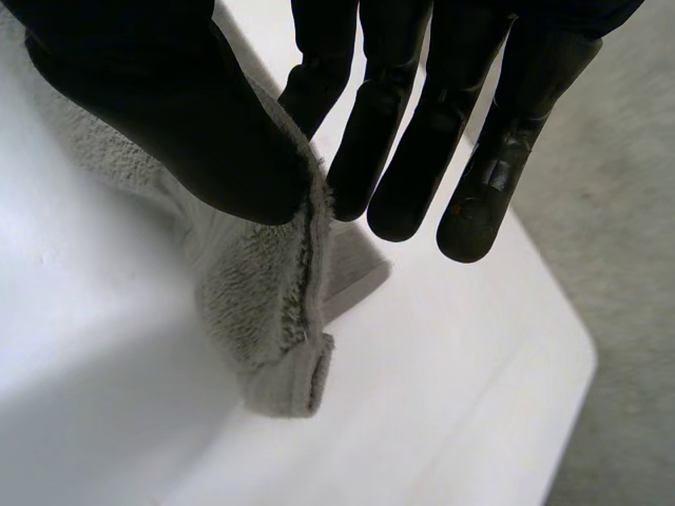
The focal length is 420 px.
From the viewpoint of this photo, the point at [617, 315] is 647 millimeters away.
The white desk @ [443, 401] lies at roughly 450 millimeters from the camera.
Looking through the camera, the point at [601, 53] is about 559 millimeters away.
The depth at the point at [324, 151] is 496 millimeters.
